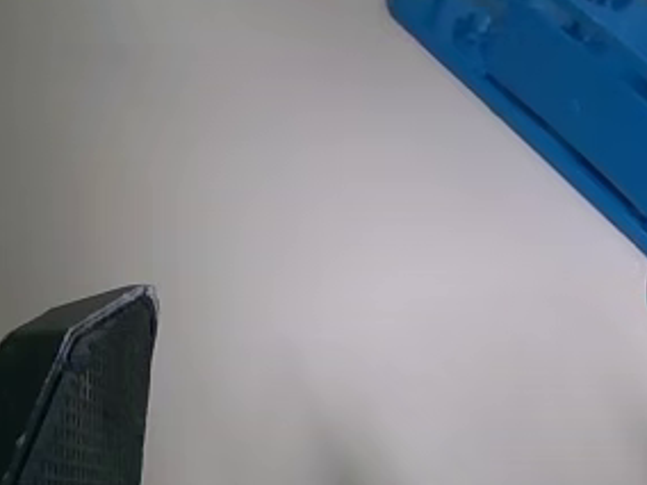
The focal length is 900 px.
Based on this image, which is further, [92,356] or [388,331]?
[388,331]

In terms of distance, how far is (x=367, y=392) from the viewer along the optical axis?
0.192 m

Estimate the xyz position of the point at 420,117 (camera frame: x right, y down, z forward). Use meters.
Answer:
(0.027, -0.035, 0.257)

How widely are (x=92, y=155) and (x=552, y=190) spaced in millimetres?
122

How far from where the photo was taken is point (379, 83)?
26.3 centimetres

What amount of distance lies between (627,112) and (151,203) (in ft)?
0.401

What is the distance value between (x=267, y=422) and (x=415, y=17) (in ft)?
0.487

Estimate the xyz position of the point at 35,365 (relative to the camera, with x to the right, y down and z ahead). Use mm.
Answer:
(-24, 10, 74)

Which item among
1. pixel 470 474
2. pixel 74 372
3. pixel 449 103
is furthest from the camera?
pixel 449 103

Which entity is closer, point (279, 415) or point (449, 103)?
point (279, 415)

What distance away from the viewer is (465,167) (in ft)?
0.811

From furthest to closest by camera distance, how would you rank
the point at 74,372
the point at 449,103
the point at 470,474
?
the point at 449,103 > the point at 470,474 > the point at 74,372

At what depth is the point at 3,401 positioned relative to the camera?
0.229 ft

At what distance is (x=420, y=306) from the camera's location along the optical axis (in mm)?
211

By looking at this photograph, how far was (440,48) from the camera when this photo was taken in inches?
10.77

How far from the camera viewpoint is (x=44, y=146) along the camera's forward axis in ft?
0.724

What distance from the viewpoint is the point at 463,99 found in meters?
0.267

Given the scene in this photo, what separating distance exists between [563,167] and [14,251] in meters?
0.146

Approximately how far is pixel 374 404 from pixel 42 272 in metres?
0.077

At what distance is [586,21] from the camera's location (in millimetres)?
232

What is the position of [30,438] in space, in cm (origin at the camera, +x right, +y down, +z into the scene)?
(-2.2, 1.5, 6.7)

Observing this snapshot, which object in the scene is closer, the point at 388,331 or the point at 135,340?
the point at 135,340

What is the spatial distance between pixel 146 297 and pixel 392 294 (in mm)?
116
